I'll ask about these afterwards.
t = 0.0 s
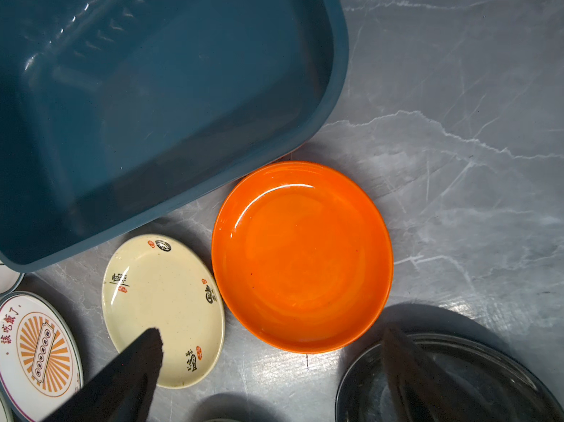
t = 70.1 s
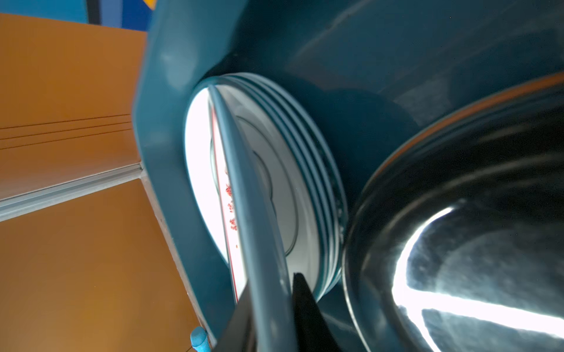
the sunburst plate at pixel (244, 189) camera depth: 8 cm
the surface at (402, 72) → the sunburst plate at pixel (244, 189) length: 9 cm
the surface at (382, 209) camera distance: 8 cm
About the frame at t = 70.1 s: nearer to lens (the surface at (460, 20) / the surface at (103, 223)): The surface at (460, 20)
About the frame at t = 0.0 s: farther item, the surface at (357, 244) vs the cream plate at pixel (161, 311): The cream plate at pixel (161, 311)
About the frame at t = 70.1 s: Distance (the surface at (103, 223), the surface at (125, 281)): 18 cm
